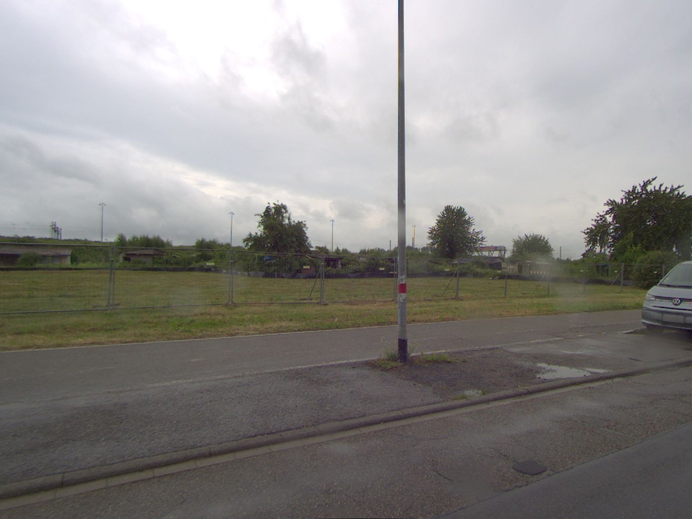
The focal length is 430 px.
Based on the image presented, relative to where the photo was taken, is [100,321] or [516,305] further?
[516,305]

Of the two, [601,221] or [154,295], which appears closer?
[154,295]

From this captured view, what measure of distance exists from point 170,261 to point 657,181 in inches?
2693

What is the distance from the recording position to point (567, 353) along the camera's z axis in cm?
767

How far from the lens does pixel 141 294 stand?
17091 mm

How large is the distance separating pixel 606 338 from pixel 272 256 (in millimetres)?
39520

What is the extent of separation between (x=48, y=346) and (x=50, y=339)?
431mm

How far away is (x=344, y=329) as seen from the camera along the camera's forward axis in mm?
9812

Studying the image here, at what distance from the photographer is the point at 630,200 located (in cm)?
5049

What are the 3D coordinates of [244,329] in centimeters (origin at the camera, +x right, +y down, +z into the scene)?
(-222, 146, 942)

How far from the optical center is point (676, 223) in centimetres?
4637

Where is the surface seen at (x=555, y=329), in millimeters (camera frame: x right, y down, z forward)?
(5197, 1662, 10291)

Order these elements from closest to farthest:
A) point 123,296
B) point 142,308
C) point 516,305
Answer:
1. point 142,308
2. point 516,305
3. point 123,296

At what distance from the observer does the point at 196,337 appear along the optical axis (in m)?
8.44

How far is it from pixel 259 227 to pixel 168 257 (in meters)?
24.9

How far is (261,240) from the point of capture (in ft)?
170

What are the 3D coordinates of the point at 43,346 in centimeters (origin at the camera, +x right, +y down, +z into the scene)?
(-518, 144, 757)

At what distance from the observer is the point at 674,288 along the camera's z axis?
9688mm

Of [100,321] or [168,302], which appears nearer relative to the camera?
[100,321]

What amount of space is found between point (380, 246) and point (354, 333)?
42960 mm

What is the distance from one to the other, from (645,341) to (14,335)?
12915 millimetres

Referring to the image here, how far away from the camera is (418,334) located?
913 centimetres

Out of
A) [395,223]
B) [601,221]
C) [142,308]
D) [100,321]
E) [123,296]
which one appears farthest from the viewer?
[601,221]
